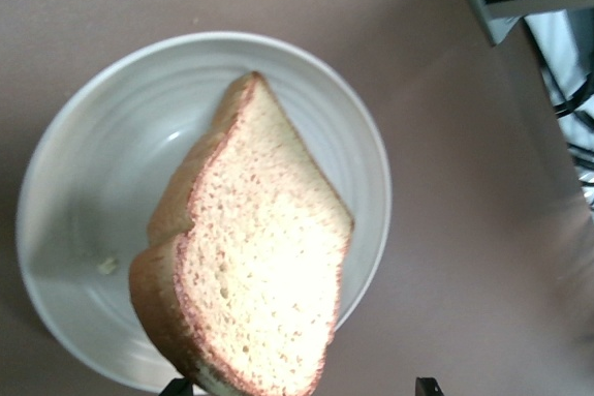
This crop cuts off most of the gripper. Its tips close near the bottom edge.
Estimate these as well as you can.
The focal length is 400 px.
Prompt: In 3D, how far are the fingertips from the slice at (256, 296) (centimetres)? Number only.
Response: 4.3

Prompt: In 3D, how far are the fingertips from the plate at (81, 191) (centimetres)? Number only.
Response: 13.4

